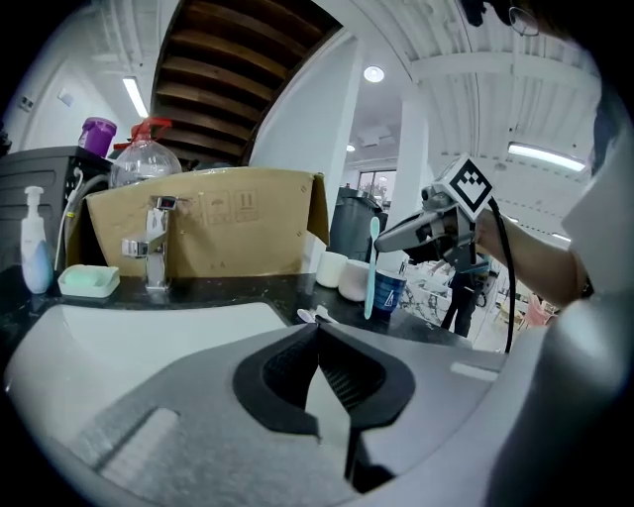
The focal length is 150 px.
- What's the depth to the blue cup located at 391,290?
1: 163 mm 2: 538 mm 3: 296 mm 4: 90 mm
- 3
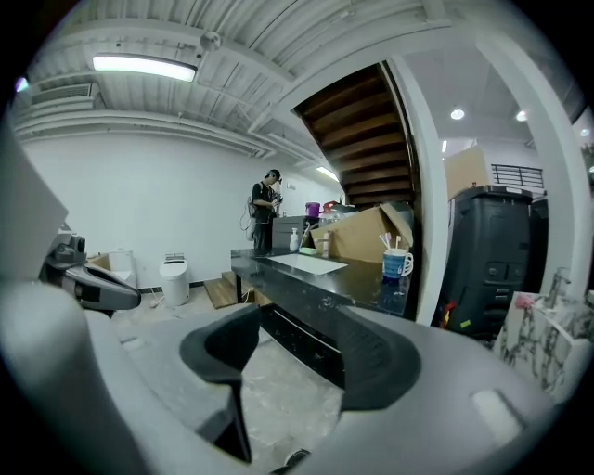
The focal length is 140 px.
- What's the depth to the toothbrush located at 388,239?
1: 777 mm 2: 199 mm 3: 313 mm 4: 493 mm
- 4
